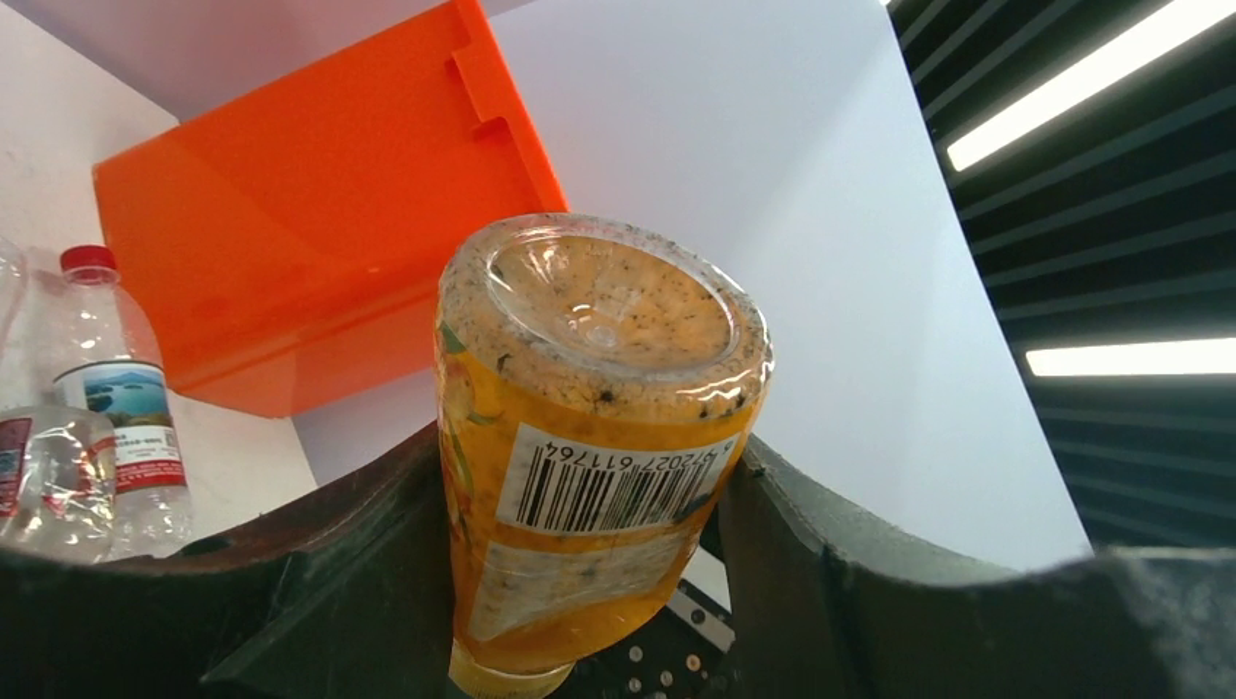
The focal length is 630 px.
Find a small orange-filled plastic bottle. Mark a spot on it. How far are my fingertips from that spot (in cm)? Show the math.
Where the fingertips would meet: pixel (592, 429), depth: about 14.9 cm
Small orange-filled plastic bottle: pixel (607, 350), depth: about 9.2 cm
Ahead = object depth - fingertip depth = 9.2 - 14.9 = -5.7 cm
Right of the fingertips: about 0.4 cm
Down from the fingertips: about -1.8 cm
Straight-line distance = sqrt(ahead^2 + right^2 + down^2) = sqrt((-5.7)^2 + 0.4^2 + (-1.8)^2) = 6.0 cm
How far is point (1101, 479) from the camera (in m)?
2.627
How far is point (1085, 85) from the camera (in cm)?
213.9
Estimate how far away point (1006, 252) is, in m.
2.690
